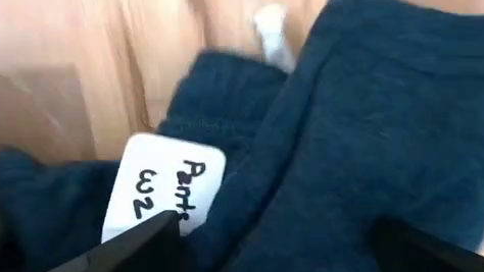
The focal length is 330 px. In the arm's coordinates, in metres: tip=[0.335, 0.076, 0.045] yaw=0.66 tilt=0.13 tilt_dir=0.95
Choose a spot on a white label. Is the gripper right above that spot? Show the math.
White label: at (163, 185)
Spot straight below the gripper: (277, 237)
Offset right in the image ≈ -0.037 m
Offset up in the image ≈ 0.016 m
Image right, in the arm's axes = (cos(yaw), sin(yaw)) = (cos(0.66), sin(0.66)) = (0.790, 0.613)
Image up, in the arm's axes = (-sin(yaw), cos(yaw)) = (-0.613, 0.790)
Move = offset right · image right + offset up · image up = -0.037 · (0.790, 0.613) + 0.016 · (-0.613, 0.790) = (-0.039, -0.010) m
Target = tip + move = (0.335, 0.076) + (-0.039, -0.010) = (0.296, 0.066) m
Distance to move = √((-0.039)² + (-0.010)²) = 0.040 m
Lined up (within 0.02 m)? 0.040 ≥ 0.02, so no
